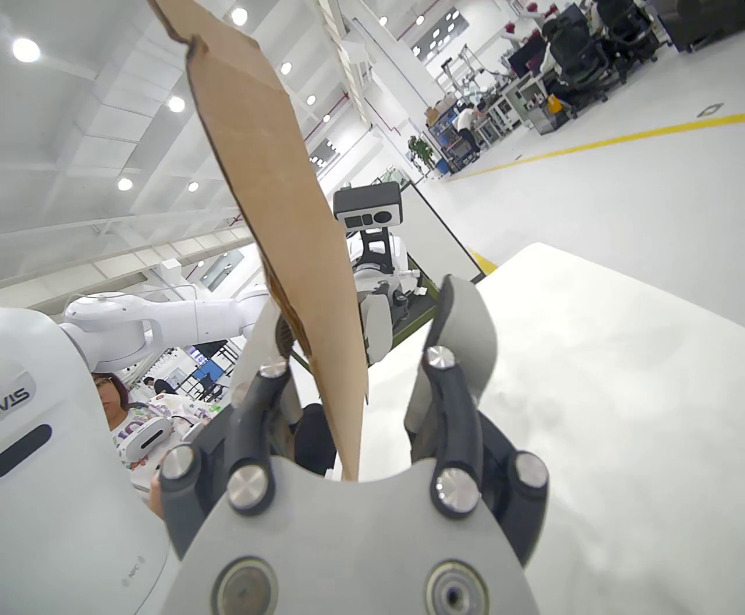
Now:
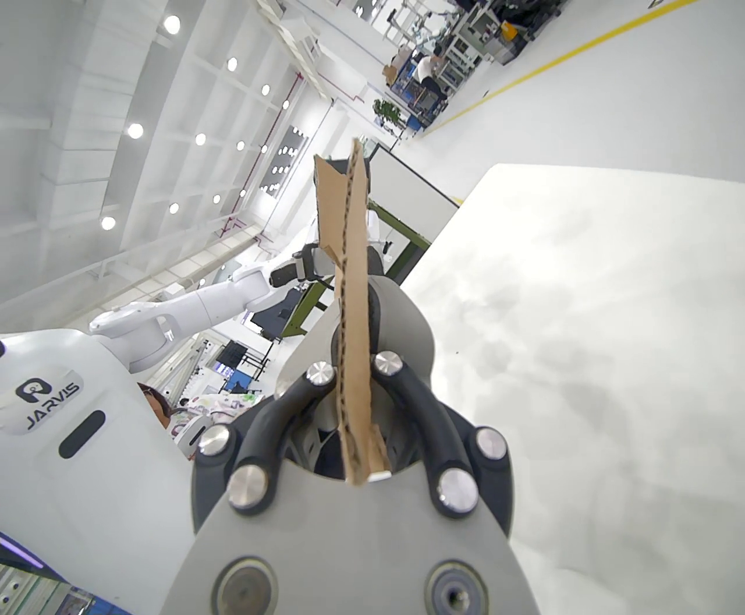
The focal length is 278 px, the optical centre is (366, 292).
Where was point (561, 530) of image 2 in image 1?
out of view
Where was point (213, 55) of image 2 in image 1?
[270, 55]
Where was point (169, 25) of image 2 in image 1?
[236, 16]
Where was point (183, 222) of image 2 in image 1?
[198, 202]
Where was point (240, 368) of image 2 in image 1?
[214, 359]
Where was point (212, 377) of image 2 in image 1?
[184, 360]
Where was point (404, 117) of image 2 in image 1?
[434, 159]
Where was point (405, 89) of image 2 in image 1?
[442, 133]
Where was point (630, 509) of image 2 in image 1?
out of view
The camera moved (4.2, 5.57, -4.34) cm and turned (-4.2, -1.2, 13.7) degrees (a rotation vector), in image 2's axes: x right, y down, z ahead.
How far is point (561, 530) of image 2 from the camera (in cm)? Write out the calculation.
Match in image 1: out of view, so can't triangulate
Depth ≈ 19.1 cm
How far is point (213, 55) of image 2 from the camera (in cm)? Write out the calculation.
Match in image 1: (270, 55)
Lens distortion: too large to triangulate
Depth ≈ 439.6 cm
